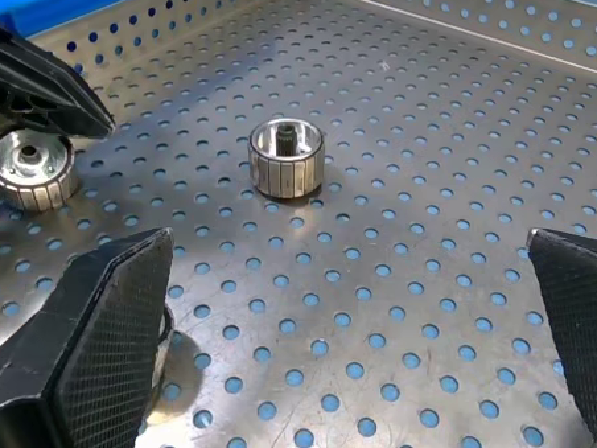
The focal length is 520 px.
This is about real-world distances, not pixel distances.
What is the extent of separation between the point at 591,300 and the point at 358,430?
107 mm

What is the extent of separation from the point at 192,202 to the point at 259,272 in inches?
2.12

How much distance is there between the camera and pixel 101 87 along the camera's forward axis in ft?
1.022

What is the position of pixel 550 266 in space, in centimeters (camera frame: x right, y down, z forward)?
(4.7, 0.8, 9.7)

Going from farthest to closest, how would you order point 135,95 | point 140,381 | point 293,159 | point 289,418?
point 135,95 > point 293,159 > point 289,418 > point 140,381

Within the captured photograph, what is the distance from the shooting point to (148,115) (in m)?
0.294

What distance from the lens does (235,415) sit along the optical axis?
0.569 feet

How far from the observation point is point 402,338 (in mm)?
197

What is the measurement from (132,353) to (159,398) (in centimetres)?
10.7

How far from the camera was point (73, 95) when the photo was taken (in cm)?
22.1

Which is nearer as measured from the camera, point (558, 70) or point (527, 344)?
point (527, 344)

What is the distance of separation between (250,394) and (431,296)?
0.269 ft

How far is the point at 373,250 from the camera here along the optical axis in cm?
22.8

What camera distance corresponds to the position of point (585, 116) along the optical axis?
0.997 ft

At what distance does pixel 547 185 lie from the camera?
260 mm

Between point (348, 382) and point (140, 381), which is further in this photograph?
point (348, 382)

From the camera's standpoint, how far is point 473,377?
0.612 feet

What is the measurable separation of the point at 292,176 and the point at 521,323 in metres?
0.113

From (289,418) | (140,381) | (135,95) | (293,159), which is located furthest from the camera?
(135,95)

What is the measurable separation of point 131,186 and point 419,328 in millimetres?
149

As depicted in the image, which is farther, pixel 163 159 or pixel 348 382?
pixel 163 159

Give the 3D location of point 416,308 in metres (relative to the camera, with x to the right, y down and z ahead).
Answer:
(0.046, 0.033, 0.207)

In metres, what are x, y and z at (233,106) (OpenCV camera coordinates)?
(-0.039, -0.069, 0.301)
